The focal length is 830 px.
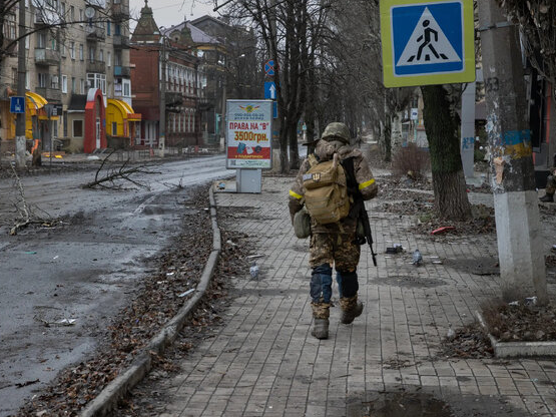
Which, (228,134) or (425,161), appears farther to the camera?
(425,161)

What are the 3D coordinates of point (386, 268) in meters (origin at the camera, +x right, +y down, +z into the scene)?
(1.39, 0.76, 10.60)

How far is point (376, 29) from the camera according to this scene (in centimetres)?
3437

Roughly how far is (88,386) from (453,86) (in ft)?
41.8

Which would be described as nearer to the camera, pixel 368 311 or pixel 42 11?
pixel 368 311

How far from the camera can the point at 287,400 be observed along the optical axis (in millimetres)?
5205

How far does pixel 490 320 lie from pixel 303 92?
95.5 feet

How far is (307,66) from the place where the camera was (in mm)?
35038

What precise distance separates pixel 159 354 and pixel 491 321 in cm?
257

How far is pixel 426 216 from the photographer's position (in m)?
15.8

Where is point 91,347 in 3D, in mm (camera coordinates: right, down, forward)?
(-1541, 1148, 6876)

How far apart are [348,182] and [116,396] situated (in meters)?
2.79

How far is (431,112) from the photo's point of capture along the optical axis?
586 inches

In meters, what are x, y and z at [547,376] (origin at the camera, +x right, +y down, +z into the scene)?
(1.81, 1.13, 5.56)

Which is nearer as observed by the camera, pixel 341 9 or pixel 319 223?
pixel 319 223

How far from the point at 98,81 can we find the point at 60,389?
67741mm

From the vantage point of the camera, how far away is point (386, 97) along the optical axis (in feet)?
148

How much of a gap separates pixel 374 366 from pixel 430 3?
3895 millimetres

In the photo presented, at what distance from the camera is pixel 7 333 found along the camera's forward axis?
7180 mm

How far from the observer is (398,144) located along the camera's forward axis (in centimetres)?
3911

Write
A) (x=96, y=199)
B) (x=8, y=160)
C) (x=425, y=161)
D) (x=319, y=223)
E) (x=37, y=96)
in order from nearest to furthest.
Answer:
(x=319, y=223) → (x=96, y=199) → (x=425, y=161) → (x=8, y=160) → (x=37, y=96)

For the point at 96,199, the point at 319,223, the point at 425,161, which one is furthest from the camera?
the point at 425,161

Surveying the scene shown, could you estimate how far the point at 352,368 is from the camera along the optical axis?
5933mm
